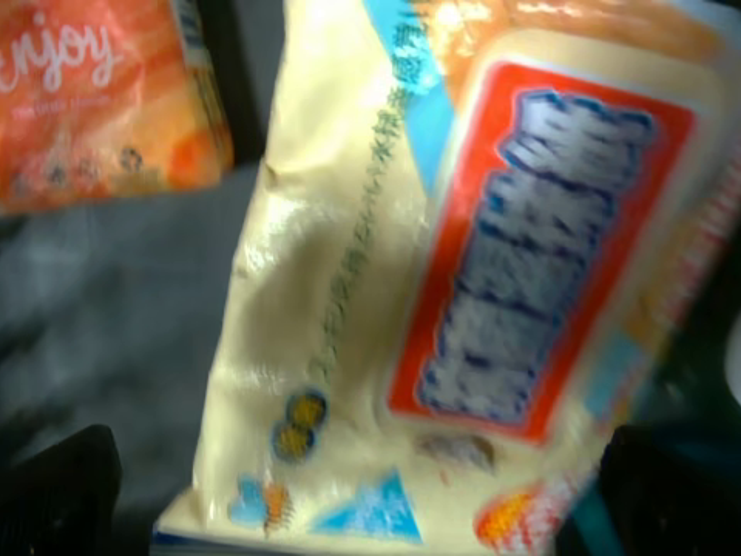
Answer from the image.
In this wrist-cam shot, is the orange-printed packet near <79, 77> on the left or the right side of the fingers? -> left
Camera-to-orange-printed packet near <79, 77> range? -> 4.1 inches
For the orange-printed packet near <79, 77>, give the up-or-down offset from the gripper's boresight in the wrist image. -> 2.5 inches up
